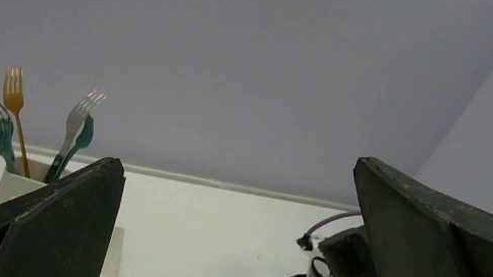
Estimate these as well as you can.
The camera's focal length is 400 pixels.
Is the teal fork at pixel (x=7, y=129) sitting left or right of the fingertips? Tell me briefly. The teal fork at pixel (x=7, y=129)? left.
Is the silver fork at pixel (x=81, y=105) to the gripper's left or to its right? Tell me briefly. It's left for the silver fork at pixel (x=81, y=105).
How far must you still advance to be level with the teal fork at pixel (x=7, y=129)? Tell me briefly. 19.0 centimetres along the approach axis.
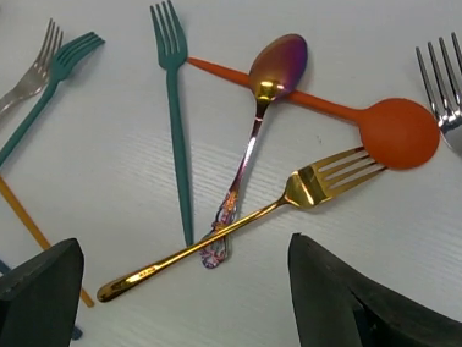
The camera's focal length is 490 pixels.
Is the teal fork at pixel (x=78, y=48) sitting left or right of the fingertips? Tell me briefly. The teal fork at pixel (x=78, y=48)? left.
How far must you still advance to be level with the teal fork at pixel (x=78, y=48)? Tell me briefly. 24.3 centimetres along the approach axis.
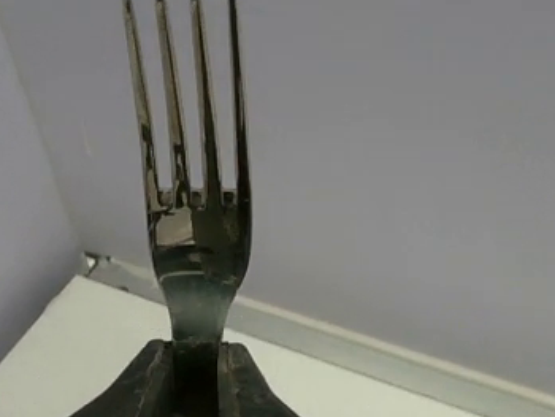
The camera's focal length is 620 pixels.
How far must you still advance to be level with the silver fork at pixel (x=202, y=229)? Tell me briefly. 1.7 centimetres along the approach axis.
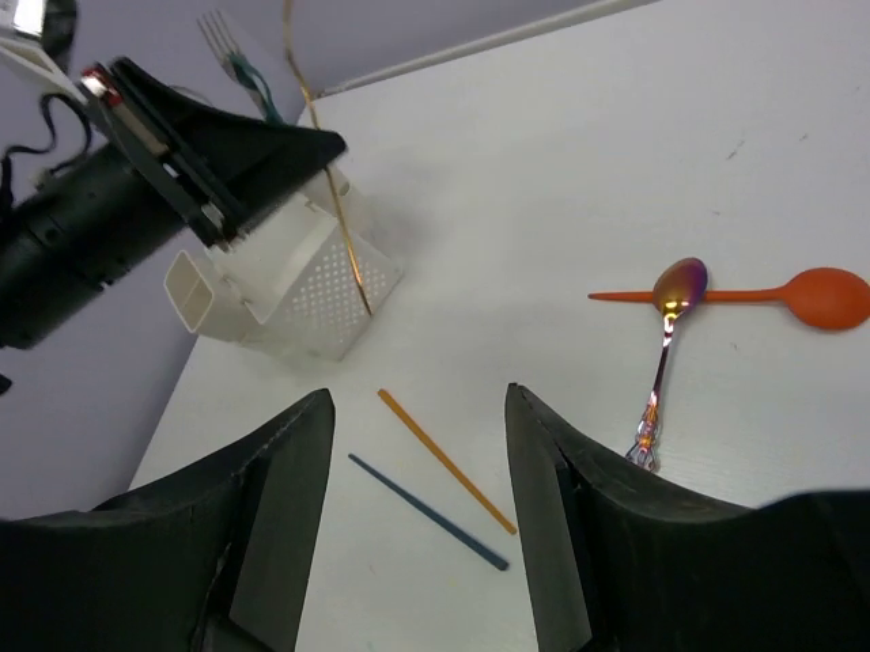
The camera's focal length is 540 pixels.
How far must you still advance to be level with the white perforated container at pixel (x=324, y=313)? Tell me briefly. 26.0 centimetres along the approach axis.
